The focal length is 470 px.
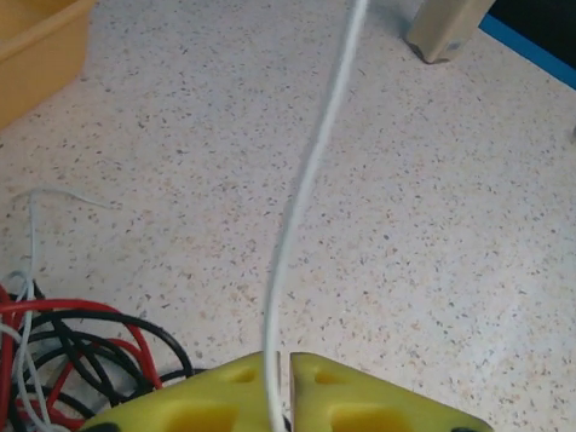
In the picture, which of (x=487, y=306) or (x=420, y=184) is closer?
(x=487, y=306)

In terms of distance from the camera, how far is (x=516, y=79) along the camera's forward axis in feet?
1.574

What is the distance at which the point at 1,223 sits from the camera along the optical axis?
237mm

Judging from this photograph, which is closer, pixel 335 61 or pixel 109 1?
pixel 109 1

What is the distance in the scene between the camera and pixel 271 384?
0.244 ft

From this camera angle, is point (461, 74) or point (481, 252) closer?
point (481, 252)

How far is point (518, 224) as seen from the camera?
355 mm

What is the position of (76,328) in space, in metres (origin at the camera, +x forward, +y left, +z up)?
(0.221, 0.100, -0.053)

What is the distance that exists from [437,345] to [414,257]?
0.058 meters

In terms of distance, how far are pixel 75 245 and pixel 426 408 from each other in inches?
8.59

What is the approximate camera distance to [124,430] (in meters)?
0.062

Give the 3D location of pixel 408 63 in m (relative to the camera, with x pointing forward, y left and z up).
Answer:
(0.437, -0.112, 0.142)

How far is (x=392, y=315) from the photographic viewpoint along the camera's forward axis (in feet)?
0.911

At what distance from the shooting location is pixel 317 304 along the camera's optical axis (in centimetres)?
26.7

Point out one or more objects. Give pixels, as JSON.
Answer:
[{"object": "white cable", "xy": [309, 172]}]

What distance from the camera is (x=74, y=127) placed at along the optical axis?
28.4cm

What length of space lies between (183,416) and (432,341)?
23.1 centimetres

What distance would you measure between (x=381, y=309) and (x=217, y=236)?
10.5cm
